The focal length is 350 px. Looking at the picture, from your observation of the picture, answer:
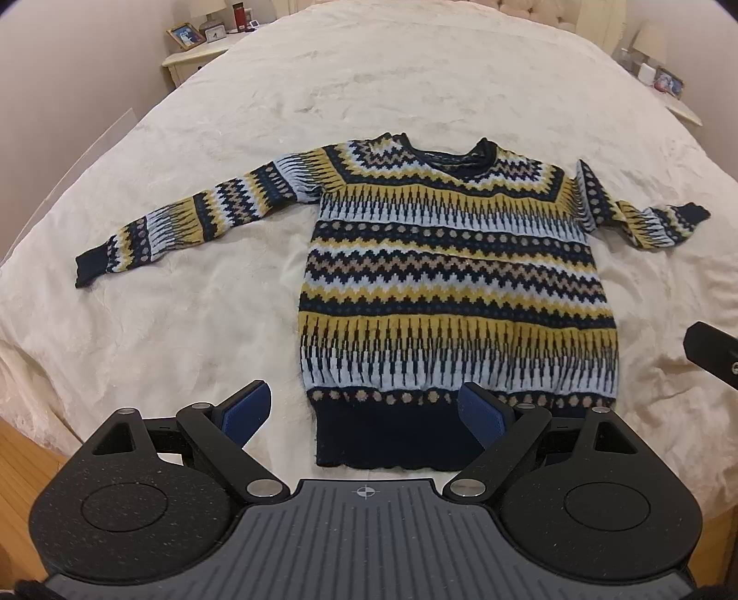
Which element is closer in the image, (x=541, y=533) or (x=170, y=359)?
(x=541, y=533)

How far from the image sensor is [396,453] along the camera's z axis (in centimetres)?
29.7

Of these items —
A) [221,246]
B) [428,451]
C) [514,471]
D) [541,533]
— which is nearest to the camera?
[541,533]

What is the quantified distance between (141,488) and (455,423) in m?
0.294

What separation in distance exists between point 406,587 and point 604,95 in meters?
1.181

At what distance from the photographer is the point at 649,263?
1.281 ft

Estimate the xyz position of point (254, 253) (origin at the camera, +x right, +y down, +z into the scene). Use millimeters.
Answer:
(-141, -71, 411)

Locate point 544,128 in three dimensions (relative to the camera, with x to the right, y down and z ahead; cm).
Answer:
(36.8, -37.7, 56.9)

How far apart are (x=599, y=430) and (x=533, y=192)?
1.583ft

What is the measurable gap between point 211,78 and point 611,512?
104.1cm

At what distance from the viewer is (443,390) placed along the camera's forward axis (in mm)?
321

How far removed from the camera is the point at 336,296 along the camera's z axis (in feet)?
1.223

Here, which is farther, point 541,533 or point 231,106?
point 231,106

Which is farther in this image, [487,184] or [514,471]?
[487,184]

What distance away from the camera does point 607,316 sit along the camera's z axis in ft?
1.134

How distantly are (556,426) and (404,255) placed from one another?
0.317m

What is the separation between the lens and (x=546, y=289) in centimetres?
36.8

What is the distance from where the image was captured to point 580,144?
1.794ft

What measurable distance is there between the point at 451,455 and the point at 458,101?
0.670 m

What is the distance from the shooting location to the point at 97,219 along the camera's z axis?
43.8 cm

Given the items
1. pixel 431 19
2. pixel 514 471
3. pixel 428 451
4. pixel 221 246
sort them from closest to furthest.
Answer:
pixel 514 471
pixel 428 451
pixel 221 246
pixel 431 19

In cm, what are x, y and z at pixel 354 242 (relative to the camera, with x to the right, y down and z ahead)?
(-1.5, -8.3, 40.9)

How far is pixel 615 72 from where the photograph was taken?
0.819 m
